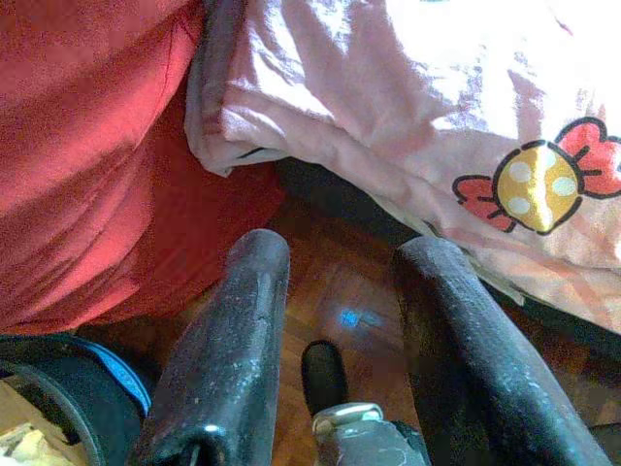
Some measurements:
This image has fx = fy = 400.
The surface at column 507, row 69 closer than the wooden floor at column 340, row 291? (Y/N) Y
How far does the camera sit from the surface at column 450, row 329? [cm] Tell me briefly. Maybe 6.6 cm.
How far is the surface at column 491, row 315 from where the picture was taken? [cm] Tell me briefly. Close to 6.6 cm.
